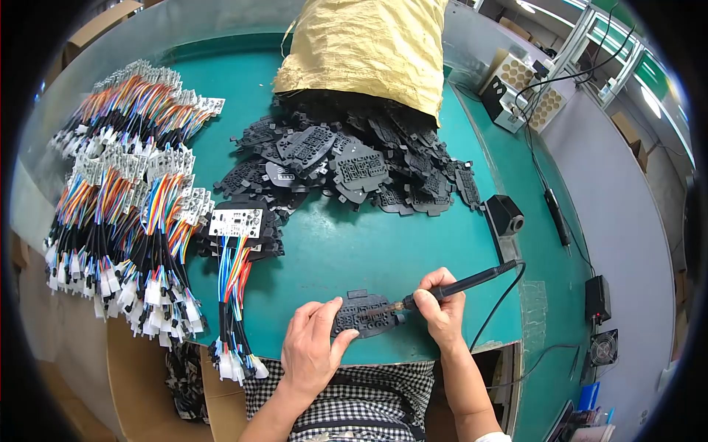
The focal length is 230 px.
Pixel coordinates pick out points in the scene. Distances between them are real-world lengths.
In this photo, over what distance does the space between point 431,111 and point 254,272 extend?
1.444ft

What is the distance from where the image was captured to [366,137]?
0.40 meters

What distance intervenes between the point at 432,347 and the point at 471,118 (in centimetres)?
71.0

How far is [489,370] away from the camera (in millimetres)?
1124

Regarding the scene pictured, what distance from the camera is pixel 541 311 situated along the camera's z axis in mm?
387

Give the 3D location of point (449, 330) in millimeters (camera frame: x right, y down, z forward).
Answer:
(116, 127, 248)

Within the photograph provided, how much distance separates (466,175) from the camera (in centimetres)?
47.0

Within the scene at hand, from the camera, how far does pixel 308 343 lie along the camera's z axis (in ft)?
0.75

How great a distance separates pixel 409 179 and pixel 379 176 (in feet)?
0.24

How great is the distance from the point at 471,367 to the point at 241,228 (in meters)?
0.38

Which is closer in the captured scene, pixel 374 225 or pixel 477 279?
pixel 477 279

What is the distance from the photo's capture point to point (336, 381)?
1.224 ft

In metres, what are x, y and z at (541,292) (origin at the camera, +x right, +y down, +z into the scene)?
(0.459, 0.156, 0.410)

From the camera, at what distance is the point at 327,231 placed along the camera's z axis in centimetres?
35.3

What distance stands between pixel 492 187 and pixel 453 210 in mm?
185

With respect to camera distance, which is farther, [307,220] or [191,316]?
[307,220]

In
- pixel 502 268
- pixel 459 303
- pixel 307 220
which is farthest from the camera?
pixel 307 220

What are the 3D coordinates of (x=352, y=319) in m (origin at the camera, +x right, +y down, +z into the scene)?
(-0.006, 0.127, 0.304)

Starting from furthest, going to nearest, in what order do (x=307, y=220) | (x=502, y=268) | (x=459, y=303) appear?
(x=307, y=220), (x=459, y=303), (x=502, y=268)

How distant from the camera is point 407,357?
29.4 centimetres

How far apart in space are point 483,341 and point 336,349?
0.28m

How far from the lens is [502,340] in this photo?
0.34 m

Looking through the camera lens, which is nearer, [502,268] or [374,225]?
[502,268]
